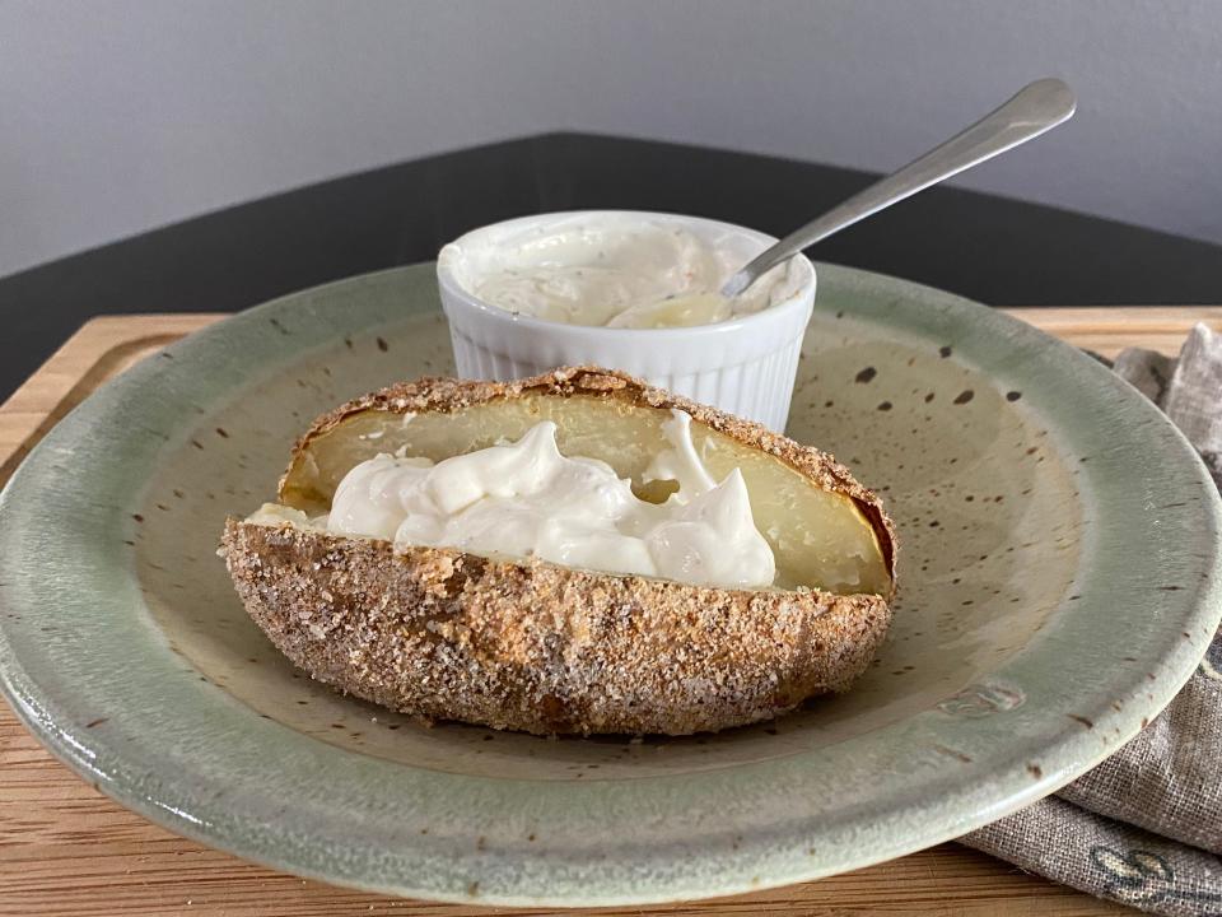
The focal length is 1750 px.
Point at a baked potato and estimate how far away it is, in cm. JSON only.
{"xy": [568, 611], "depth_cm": 32.2}
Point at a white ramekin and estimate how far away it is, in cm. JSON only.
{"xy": [651, 355], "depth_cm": 39.7}
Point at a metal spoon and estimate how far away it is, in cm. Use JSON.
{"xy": [926, 171], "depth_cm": 42.6}
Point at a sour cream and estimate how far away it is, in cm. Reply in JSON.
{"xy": [563, 511], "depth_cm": 33.5}
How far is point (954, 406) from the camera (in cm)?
44.0
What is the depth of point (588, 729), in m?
0.332
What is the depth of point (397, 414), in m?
0.361
